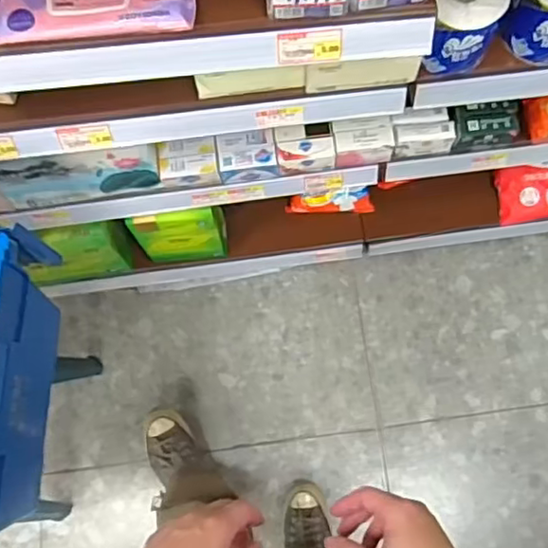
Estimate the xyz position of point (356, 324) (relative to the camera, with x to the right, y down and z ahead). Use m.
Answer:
(0.216, 0.131, 1.645)

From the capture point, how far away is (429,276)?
167.2 centimetres

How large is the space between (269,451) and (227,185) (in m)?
0.744

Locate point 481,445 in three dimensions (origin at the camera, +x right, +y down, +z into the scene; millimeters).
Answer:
(525, 431, 1594)

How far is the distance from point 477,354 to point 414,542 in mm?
1180

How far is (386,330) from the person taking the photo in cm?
164.3

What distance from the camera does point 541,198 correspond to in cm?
146.4

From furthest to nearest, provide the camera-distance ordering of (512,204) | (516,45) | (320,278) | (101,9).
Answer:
(320,278) → (512,204) → (516,45) → (101,9)

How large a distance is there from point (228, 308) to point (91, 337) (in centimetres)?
37.4

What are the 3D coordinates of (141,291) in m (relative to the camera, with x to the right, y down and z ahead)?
(-0.342, 0.044, 1.656)

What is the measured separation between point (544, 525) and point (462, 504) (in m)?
0.197

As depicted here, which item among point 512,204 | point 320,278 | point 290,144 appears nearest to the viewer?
point 290,144

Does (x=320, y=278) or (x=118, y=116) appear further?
(x=320, y=278)

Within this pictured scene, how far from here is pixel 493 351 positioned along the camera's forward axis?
1.643m

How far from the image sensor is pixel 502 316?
5.443 ft

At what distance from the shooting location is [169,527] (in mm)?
566

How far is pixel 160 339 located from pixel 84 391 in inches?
8.99

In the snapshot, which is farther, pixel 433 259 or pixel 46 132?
pixel 433 259

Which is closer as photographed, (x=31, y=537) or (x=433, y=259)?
(x=31, y=537)

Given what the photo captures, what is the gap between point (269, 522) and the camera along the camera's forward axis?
1.556 m

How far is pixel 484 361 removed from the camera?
1636mm

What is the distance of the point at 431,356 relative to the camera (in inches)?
64.29

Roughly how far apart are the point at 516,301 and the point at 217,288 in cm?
79.3
